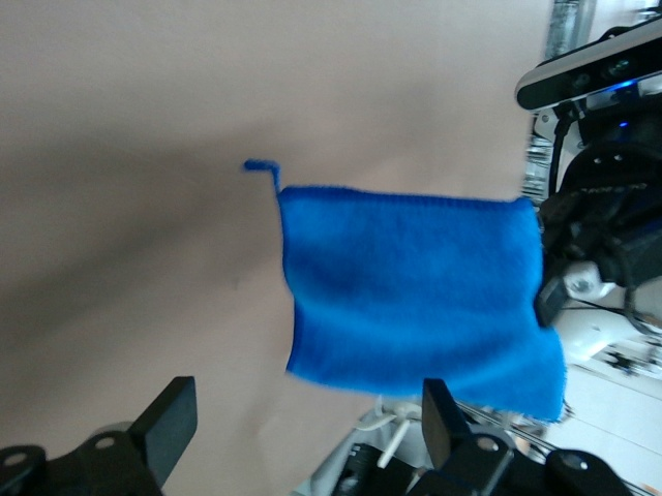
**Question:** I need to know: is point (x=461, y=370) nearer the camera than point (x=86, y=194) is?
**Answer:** Yes

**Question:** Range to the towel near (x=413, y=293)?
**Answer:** The depth is 21.2 cm.

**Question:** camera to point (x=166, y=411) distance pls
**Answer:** Close to 12.8 cm.

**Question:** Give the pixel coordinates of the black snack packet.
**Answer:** I can't tell, because I don't see any black snack packet.

